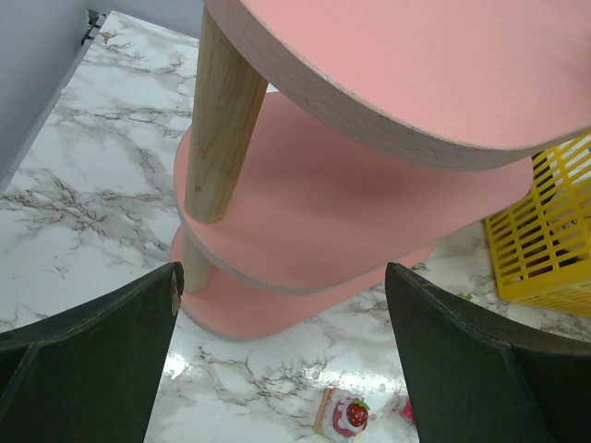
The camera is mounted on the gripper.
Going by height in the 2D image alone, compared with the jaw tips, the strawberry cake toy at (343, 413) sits lower.
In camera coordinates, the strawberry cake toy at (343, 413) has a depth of 0.354 m.
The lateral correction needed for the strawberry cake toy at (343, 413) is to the right.
